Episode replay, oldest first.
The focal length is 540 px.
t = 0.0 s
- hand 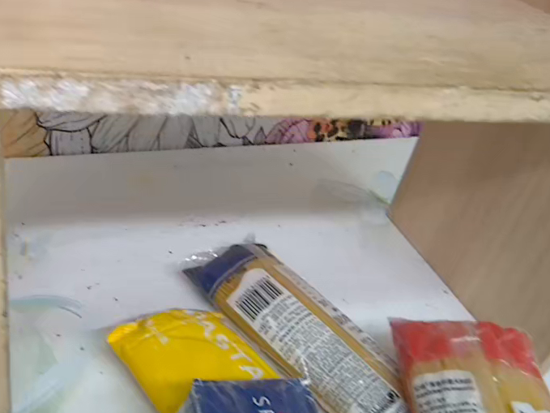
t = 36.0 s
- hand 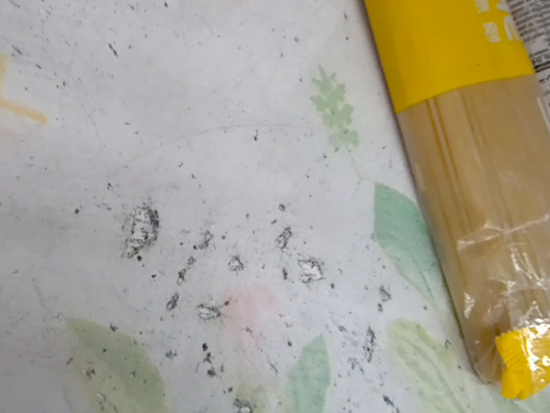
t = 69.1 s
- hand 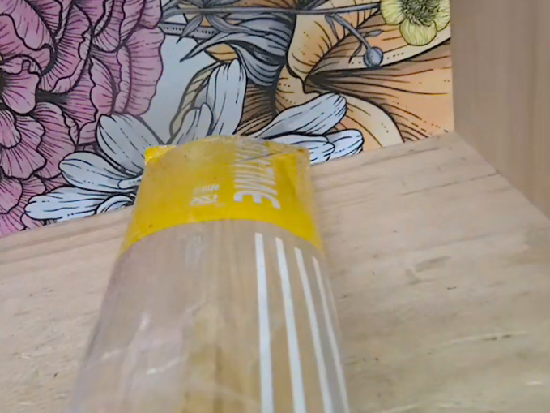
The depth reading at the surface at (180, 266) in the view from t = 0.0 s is 44.0 cm.
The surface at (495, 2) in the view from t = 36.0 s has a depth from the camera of 27.2 cm.
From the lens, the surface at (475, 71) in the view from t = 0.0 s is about 27.3 cm away.
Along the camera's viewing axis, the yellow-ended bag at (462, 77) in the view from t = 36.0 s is 24.8 cm out.
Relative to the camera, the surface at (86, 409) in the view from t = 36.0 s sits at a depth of 15.1 cm.
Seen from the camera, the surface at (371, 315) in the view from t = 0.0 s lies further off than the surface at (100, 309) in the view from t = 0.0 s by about 7.7 cm.
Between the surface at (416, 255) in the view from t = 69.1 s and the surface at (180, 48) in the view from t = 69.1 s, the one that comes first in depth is the surface at (416, 255) in the view from t = 69.1 s.
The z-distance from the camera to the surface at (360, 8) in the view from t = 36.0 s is 26.9 cm.
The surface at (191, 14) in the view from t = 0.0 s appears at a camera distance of 25.1 cm.
